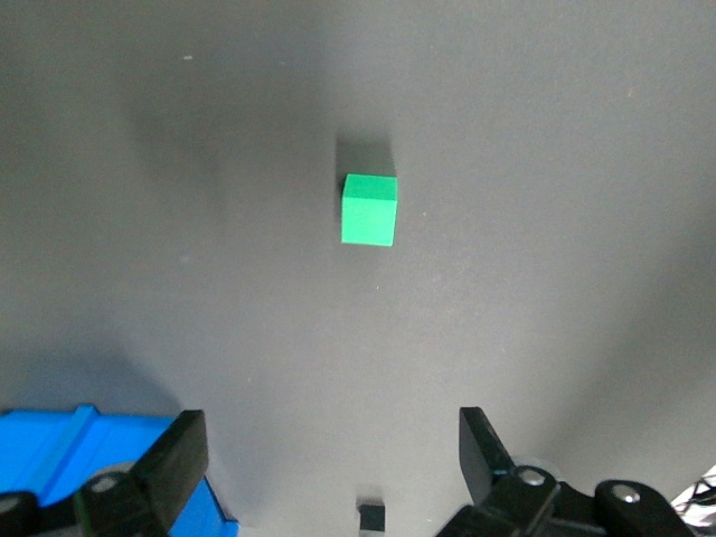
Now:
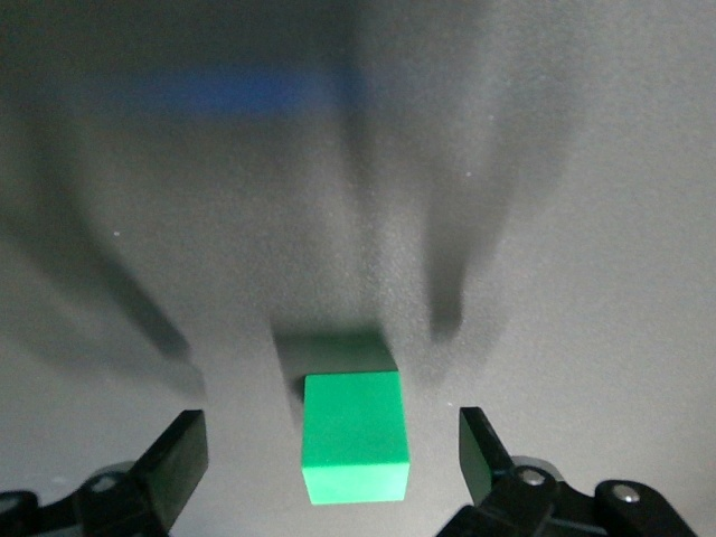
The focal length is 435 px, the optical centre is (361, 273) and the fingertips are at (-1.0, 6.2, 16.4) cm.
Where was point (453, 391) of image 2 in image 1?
[429, 197]
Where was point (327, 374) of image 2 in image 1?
[359, 174]
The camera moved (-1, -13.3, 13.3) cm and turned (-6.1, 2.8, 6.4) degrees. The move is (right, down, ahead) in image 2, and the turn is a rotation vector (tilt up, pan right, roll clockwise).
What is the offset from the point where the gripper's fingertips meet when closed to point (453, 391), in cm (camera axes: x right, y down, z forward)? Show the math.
In image 1: (429, 197)
Lens distortion: small
With the camera's turn undone = (429, 197) rotated by (6.1, -2.8, -6.4) degrees = (397, 143)
Parallax in y = 143 − 391 = -248 px
Pixels from centre = 143 − 273 = -130 px
Depth = (focal length × move down − pixels from centre × move ahead) ÷ parallax = (435 × (-13.3) − (-130) × 13.3) ÷ (-248) = (-5785.5 − (-1729)) ÷ (-248) = -4056.5 ÷ (-248) = 16.4 cm
Right of the camera = (x − centre x) × depth ÷ focal length = (453 − 361) × 16.4 ÷ 435 = 3.5 cm
Down from the camera = (y − centre y) × depth ÷ focal length = (391 − 273) × 16.4 ÷ 435 = 4.4 cm
From the fingertips = (right, down, depth) − fingertips = (3.5, 4.4, 16.4) − (-1.0, 6.2, 16.4) = (4.5, -1.8, 0.0) cm
Between the fingers? maybe
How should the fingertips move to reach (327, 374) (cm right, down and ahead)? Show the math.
In image 1: (359, 174)
Lens distortion: small
With the camera's turn undone = (359, 174) rotated by (6.1, -2.8, -6.4) degrees = (323, 126)
Parallax in y = 126 − 374 = -248 px
Pixels from centre = 126 − 273 = -147 px
Depth = (focal length × move down − pixels from centre × move ahead) ÷ parallax = (435 × (-13.3) − (-147) × 13.3) ÷ (-248) = (-5785.5 − (-1955.1)) ÷ (-248) = -3830.4 ÷ (-248) = 15.4 cm
Right of the camera = (x − centre x) × depth ÷ focal length = (327 − 361) × 15.4 ÷ 435 = -1.2 cm
Down from the camera = (y − centre y) × depth ÷ focal length = (374 − 273) × 15.4 ÷ 435 = 3.6 cm
From the fingertips = (right, down, depth) − fingertips = (-1.2, 3.6, 15.4) − (-1.0, 6.2, 16.4) = (-0.2, -2.6, -1.0) cm
Between the fingers? no
